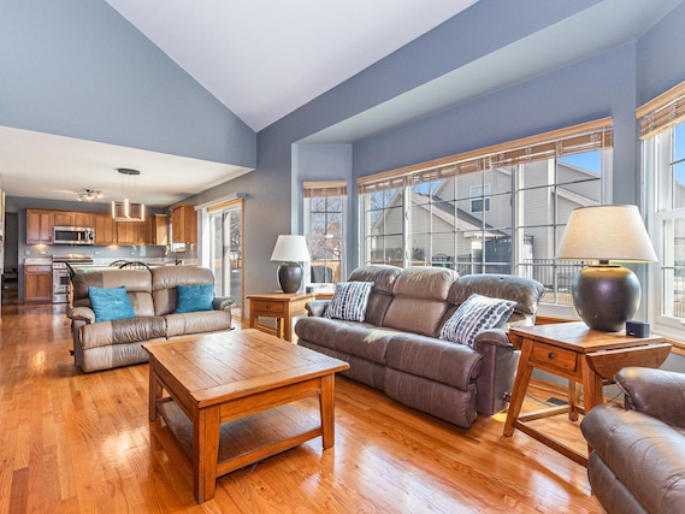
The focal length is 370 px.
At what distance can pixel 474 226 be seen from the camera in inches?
138

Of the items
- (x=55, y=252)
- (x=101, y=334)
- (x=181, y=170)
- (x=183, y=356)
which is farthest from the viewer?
(x=55, y=252)

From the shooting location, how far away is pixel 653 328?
2371mm

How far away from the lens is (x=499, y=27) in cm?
254

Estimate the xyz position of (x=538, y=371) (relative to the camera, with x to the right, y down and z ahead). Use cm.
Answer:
(161, 94, 299)

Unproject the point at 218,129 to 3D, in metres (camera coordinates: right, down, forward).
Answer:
(-1.69, -1.75, 5.12)

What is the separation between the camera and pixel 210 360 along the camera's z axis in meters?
2.18

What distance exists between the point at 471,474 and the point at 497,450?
308 millimetres

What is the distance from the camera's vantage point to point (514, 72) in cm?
289

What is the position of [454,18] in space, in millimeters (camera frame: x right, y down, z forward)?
(866, -1840, 2840)

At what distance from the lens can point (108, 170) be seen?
556 centimetres

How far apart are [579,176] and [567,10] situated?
3.84 feet

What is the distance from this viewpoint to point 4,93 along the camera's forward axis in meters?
3.64

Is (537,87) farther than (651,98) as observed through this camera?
Yes

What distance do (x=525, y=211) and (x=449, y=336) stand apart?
4.44 ft

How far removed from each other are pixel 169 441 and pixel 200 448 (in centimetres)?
71

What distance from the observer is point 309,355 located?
7.51ft

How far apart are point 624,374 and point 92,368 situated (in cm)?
388

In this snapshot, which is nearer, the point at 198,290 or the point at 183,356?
the point at 183,356

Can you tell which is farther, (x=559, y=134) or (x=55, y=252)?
(x=55, y=252)

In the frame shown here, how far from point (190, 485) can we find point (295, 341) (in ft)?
8.41

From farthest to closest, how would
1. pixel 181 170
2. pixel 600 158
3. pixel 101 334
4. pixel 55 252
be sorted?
1. pixel 55 252
2. pixel 181 170
3. pixel 101 334
4. pixel 600 158

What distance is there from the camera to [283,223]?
4.98 metres
